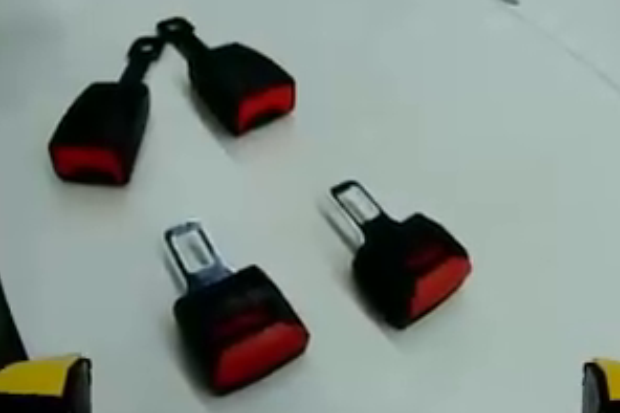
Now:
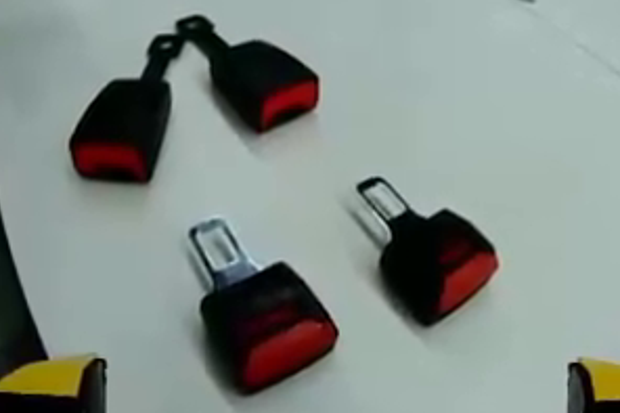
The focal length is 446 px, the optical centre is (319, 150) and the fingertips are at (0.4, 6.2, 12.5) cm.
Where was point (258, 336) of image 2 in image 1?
[230, 338]
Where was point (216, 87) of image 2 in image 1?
[195, 89]
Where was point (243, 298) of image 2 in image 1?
[216, 300]
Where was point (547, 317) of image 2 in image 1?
[525, 319]
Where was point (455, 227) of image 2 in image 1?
[428, 231]
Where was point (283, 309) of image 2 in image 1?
[255, 311]
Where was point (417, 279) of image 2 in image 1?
[389, 283]
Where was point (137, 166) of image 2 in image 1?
[115, 169]
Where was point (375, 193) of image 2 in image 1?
[349, 197]
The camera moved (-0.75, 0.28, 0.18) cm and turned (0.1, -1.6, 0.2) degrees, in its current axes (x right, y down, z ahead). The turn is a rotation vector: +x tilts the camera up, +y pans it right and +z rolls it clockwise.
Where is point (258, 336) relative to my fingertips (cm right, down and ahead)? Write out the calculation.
In image 1: (230, 338)
Lens distortion: too large to triangulate
Depth ≈ 17.7 cm
Right of the camera ≈ -2.6 cm
Down from the camera ≈ 7.9 cm
From the fingertips = (right, down, depth) - fingertips = (-2.6, 7.9, 17.7) - (0.4, 6.2, 12.5) = (-3.0, 1.7, 5.2) cm
Would the fingertips close on that exact spot? no
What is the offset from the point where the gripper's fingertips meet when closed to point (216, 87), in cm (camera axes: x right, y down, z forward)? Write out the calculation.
In image 1: (195, 89)
Lens distortion: small
Corrected for the turn = (195, 89) rotated by (-0.1, 1.6, -0.2) degrees = (208, 91)
Parallax in x = 208 - 216 = -8 px, too small to triangulate
Depth ≈ 31.0 cm
Right of the camera ≈ -7.3 cm
Down from the camera ≈ -4.5 cm
From the fingertips = (right, down, depth) - fingertips = (-7.3, -4.5, 31.0) - (0.4, 6.2, 12.5) = (-7.7, -10.7, 18.5) cm
Would the fingertips close on that exact spot? no
